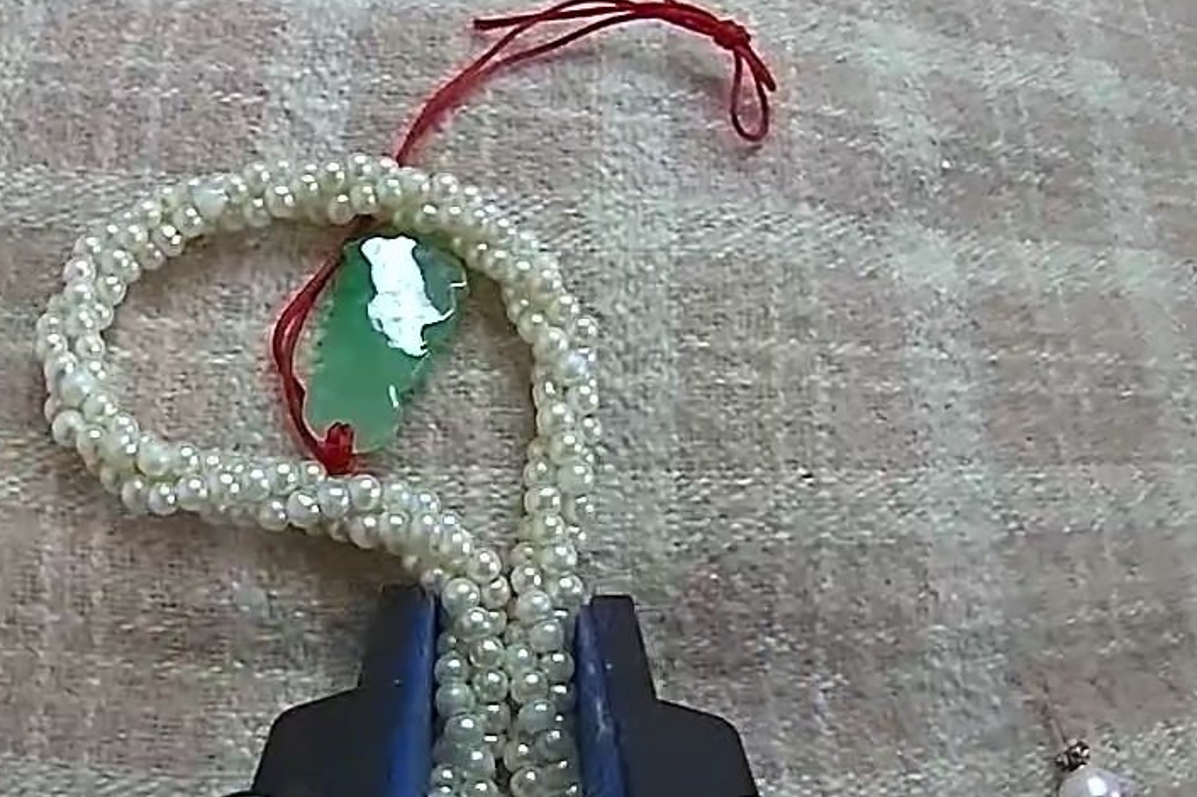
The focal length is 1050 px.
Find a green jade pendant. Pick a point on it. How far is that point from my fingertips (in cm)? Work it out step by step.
Where the fingertips would meet: pixel (495, 633), depth ≈ 13.1 cm
Green jade pendant: pixel (394, 304), depth ≈ 13.3 cm
Ahead = object depth − fingertip depth = 13.3 − 13.1 = 0.2 cm
Right of the fingertips ≈ -1.3 cm
Down from the fingertips ≈ -4.2 cm
Distance = √(ahead² + right² + down²) = √(0.2² + (-1.3)² + (-4.2)²) = 4.4 cm
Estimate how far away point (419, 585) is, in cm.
11.8
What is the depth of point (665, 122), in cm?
14.9
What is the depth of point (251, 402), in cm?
12.6
